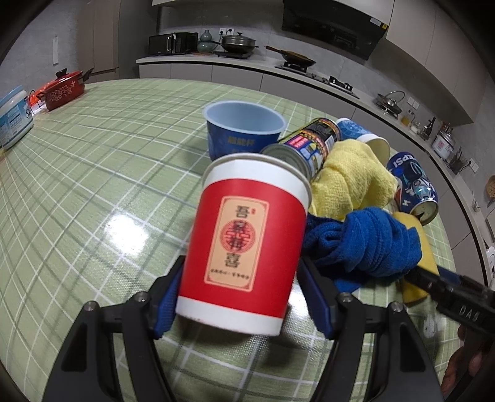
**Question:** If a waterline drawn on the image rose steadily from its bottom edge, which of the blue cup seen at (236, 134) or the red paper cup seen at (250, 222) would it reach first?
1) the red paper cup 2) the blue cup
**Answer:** 1

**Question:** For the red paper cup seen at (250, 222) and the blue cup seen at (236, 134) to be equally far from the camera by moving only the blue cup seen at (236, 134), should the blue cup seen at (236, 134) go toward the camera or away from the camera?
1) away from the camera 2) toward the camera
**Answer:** 2

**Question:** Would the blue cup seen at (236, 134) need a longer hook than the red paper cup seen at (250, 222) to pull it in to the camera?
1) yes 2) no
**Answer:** 1

